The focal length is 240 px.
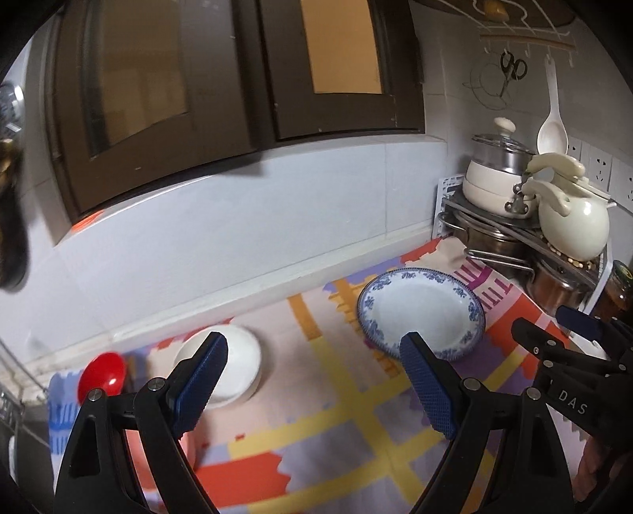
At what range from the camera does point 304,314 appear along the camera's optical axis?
38.9 cm

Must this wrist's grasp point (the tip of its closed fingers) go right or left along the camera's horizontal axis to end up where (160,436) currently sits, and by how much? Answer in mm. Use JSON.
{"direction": "left", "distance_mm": 42}

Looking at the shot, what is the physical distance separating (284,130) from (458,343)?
42.6 centimetres

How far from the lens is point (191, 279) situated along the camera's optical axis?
34.9 centimetres

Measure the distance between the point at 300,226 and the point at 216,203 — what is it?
0.138 metres

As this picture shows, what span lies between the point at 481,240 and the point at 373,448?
0.396 meters

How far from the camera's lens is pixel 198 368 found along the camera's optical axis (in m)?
0.079

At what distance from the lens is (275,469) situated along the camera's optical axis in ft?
0.647

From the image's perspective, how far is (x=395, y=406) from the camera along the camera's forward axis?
247 mm

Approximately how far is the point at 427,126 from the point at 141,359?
2.463 ft

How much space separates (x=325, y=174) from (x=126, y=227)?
12.23 inches

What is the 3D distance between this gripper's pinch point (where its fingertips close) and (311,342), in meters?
0.228

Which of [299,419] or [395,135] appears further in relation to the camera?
[395,135]

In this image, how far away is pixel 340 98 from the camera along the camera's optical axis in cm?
35.7

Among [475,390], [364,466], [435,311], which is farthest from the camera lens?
[435,311]

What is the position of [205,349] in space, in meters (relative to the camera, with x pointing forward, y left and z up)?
(0.090, 0.045, -0.033)

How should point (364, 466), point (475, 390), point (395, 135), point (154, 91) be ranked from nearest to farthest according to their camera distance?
point (475, 390) → point (364, 466) → point (154, 91) → point (395, 135)

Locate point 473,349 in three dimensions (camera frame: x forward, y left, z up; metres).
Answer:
(0.287, -0.234, -0.118)

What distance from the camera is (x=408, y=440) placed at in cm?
20.8

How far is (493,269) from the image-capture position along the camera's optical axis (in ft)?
1.235

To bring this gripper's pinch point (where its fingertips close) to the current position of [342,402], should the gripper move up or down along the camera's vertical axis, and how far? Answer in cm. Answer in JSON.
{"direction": "down", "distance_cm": 12.9}

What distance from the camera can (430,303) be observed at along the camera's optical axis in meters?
0.374

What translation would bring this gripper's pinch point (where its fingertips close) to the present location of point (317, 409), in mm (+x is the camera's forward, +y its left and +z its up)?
(130, -5, -136)

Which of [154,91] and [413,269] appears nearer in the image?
[154,91]

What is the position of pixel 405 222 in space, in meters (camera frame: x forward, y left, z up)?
(0.479, -0.193, 0.098)

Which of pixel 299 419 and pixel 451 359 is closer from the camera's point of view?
pixel 299 419

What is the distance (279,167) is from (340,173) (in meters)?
0.102
